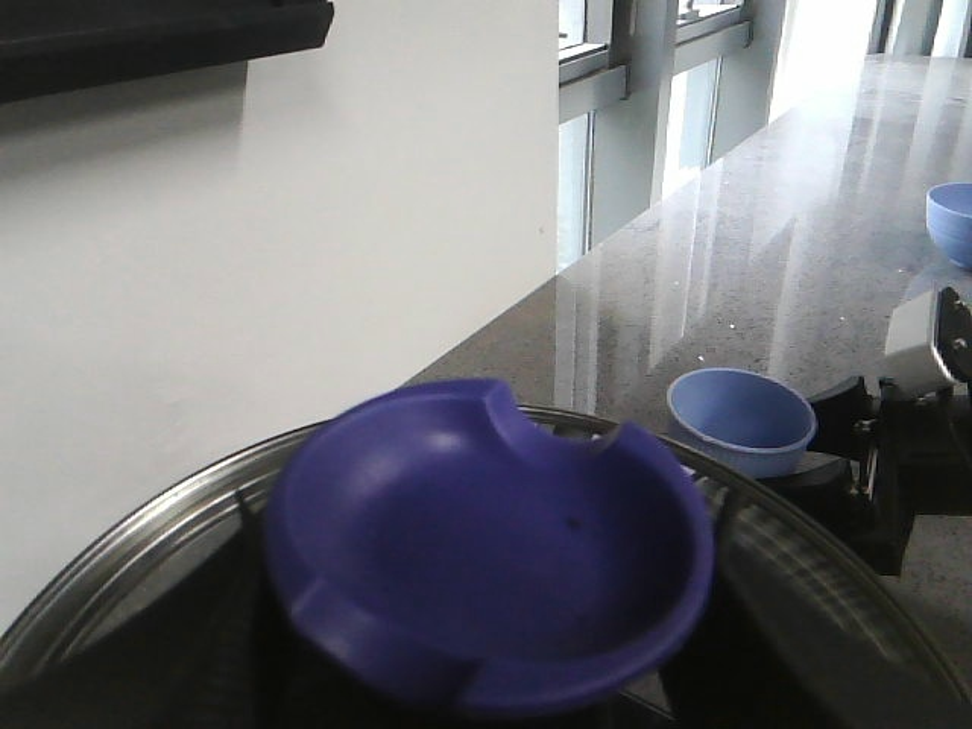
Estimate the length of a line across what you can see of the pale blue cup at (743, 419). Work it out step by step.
True span ≈ 9.0 cm
Opposite edges: (671, 383), (805, 450)
Apparent span = √((805 - 671)² + (450 - 383)²) = 150 px
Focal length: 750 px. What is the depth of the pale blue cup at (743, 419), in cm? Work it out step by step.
Depth = focal length · true span / apparent span = 750 · 9.0 / 150 = 45.0 cm
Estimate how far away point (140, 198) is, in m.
0.43
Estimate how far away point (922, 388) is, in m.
0.39
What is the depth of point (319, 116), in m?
0.52
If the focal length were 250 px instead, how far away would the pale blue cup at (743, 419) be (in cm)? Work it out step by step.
Depth = focal length · true span / apparent span = 250 · 9.0 / 150 = 15.0 cm
